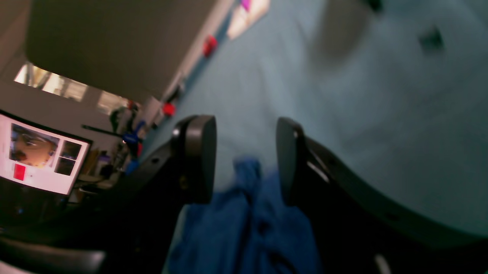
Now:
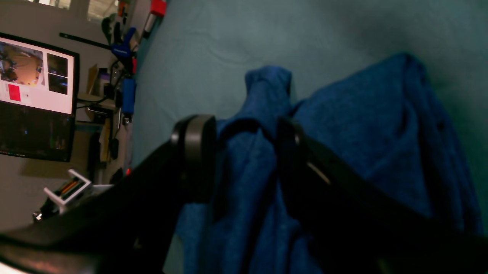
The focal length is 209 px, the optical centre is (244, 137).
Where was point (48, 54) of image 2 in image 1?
[65, 141]
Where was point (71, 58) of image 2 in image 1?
[86, 144]
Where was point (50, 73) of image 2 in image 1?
[61, 156]
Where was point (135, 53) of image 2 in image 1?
[141, 140]
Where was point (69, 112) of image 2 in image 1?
[66, 192]
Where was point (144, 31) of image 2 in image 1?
[153, 123]
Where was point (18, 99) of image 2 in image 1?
[21, 179]
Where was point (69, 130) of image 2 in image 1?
[60, 210]
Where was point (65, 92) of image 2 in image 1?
[68, 173]
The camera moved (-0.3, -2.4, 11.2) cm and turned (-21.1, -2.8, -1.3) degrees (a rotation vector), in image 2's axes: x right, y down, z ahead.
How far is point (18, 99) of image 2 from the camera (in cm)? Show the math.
Same point in image 1: (21, 179)
Lens distortion: too large to triangulate
Depth: about 88.2 cm
